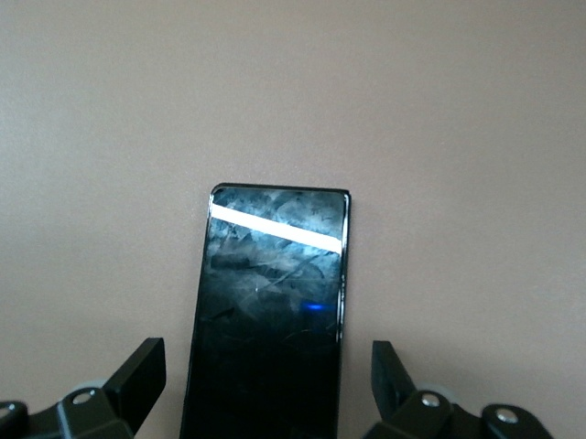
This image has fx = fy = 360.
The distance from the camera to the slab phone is 17 cm.
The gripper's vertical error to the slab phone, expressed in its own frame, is 2 cm up.
